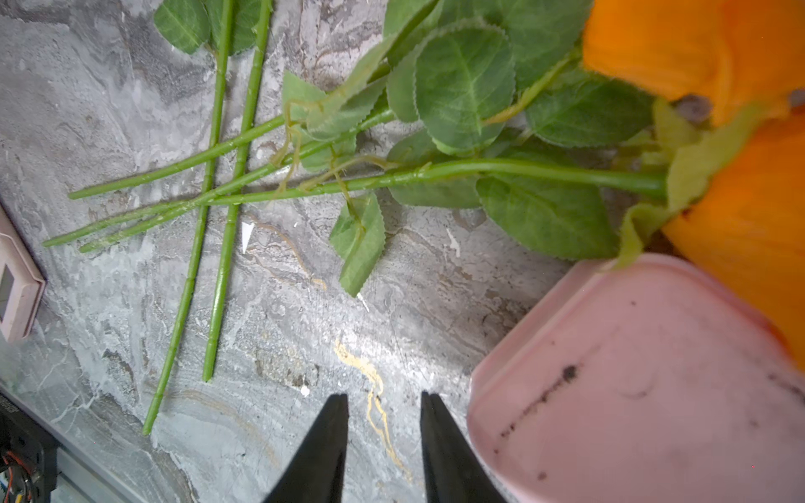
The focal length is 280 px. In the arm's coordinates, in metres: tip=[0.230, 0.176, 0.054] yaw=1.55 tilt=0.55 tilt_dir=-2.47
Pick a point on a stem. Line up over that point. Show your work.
Stem: pixel (227, 243)
Where the gripper would land: (423, 353)
Offset right in the image ≈ -0.122 m
Offset up in the image ≈ 0.048 m
Image right, in the arm's axes = (cos(yaw), sin(yaw)) = (cos(1.55), sin(1.55)) = (0.021, 1.000)
Image up, in the arm's axes = (-sin(yaw), cos(yaw)) = (-1.000, 0.021)
Move = offset right × image right + offset up × image up = -0.122 × (0.021, 1.000) + 0.048 × (-1.000, 0.021) = (-0.051, -0.121) m
Target = tip + move = (0.230, 0.176) + (-0.051, -0.121) = (0.179, 0.055) m
Length of the move = √((-0.051)² + (-0.121)²) = 0.131 m
Lined up before moving (within 0.02 m)? 0.131 ≥ 0.02, so no
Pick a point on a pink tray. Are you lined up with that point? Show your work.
Pink tray: pixel (638, 395)
Where the gripper would land: (423, 353)
Offset right in the image ≈ 0.074 m
Offset up in the image ≈ 0.011 m, ignoring height (the point only appears below the landing spot because of the viewpoint)
Image right, in the arm's axes = (cos(yaw), sin(yaw)) = (cos(1.55), sin(1.55)) = (0.021, 1.000)
Image up, in the arm's axes = (-sin(yaw), cos(yaw)) = (-1.000, 0.021)
Move = offset right × image right + offset up × image up = 0.074 × (0.021, 1.000) + 0.011 × (-1.000, 0.021) = (-0.009, 0.074) m
Target = tip + move = (0.230, 0.176) + (-0.009, 0.074) = (0.221, 0.250) m
Length of the move = √((-0.009)² + 0.074²) = 0.075 m
Lined up (within 0.02 m)? 0.075 ≥ 0.02, so no
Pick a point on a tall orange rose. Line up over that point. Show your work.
Tall orange rose: pixel (719, 49)
Where the gripper would land: (423, 353)
Offset right in the image ≈ 0.073 m
Offset up in the image ≈ 0.089 m
Image right, in the arm's axes = (cos(yaw), sin(yaw)) = (cos(1.55), sin(1.55)) = (0.021, 1.000)
Image up, in the arm's axes = (-sin(yaw), cos(yaw)) = (-1.000, 0.021)
Move = offset right × image right + offset up × image up = 0.073 × (0.021, 1.000) + 0.089 × (-1.000, 0.021) = (-0.087, 0.075) m
Target = tip + move = (0.230, 0.176) + (-0.087, 0.075) = (0.143, 0.251) m
Length of the move = √((-0.087)² + 0.075²) = 0.115 m
Lined up before moving (within 0.02 m)? 0.115 ≥ 0.02, so no
